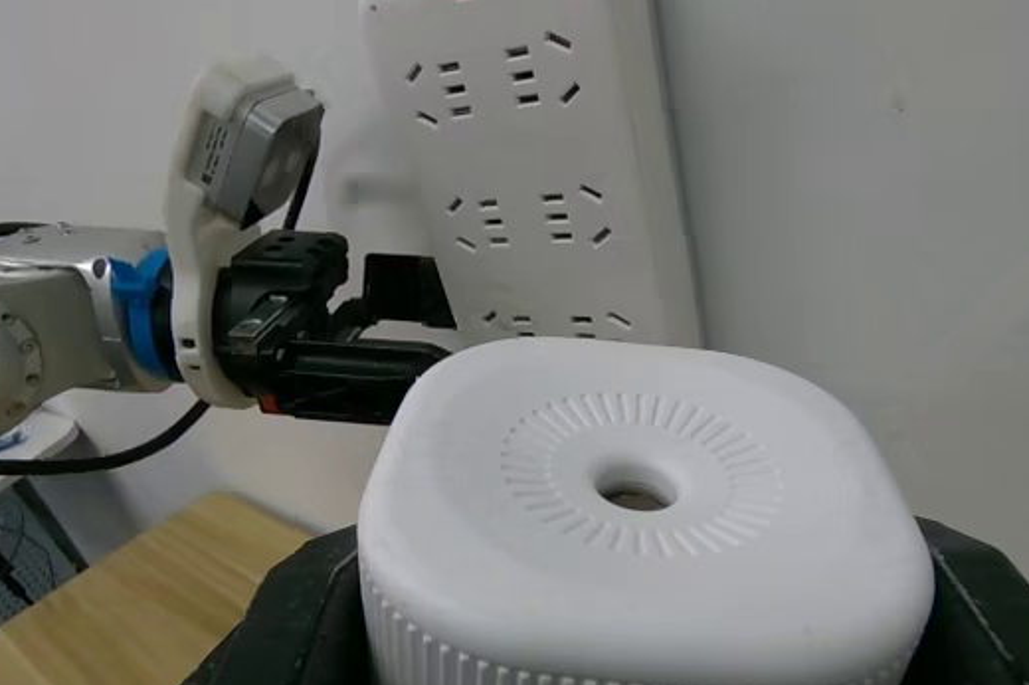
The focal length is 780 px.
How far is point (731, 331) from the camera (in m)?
0.27
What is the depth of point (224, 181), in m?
0.24
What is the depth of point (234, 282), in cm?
25.8
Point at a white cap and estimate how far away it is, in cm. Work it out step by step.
Position in the image: (648, 565)
Opposite edges: (365, 605), (911, 650)
Size in the image = √((911 − 365)² + (650 − 605)²) = 548 px
Actual size ≈ 4.9 cm
Depth = focal length × actual size / size in the image = 780 × 4.9 / 548 = 7.0 cm
